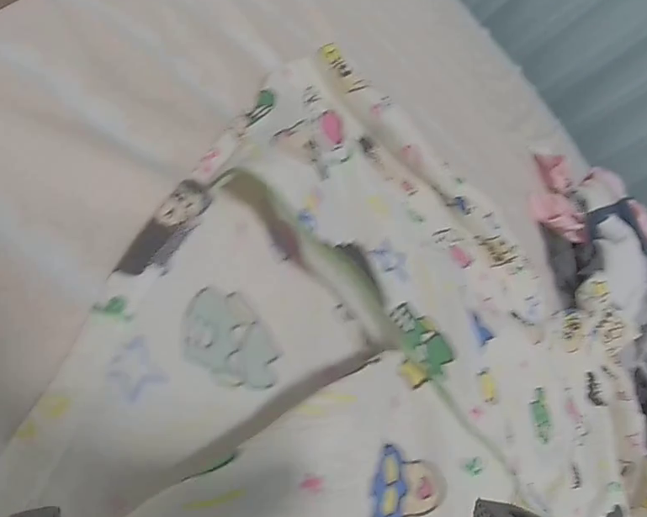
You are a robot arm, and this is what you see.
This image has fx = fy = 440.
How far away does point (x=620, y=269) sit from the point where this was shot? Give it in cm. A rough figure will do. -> 52 cm
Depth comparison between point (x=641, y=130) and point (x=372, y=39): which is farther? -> point (x=641, y=130)
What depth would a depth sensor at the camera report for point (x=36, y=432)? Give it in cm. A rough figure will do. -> 11 cm
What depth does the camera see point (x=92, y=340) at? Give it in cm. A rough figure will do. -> 14 cm
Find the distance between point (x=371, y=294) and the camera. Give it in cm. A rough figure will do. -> 22 cm
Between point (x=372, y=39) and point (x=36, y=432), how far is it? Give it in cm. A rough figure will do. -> 49 cm
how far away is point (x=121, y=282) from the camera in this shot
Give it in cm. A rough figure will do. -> 16 cm
